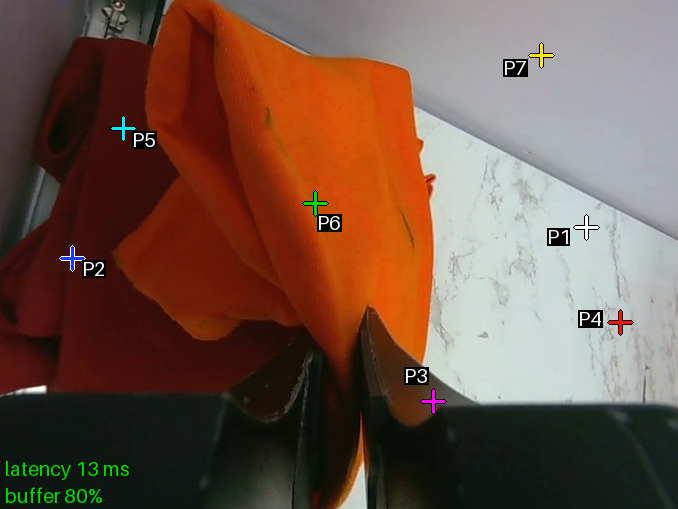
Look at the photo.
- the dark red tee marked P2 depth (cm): 20.7
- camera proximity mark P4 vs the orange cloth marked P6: orange cloth marked P6
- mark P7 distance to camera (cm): 27.6
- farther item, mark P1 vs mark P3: mark P1
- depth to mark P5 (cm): 22.5
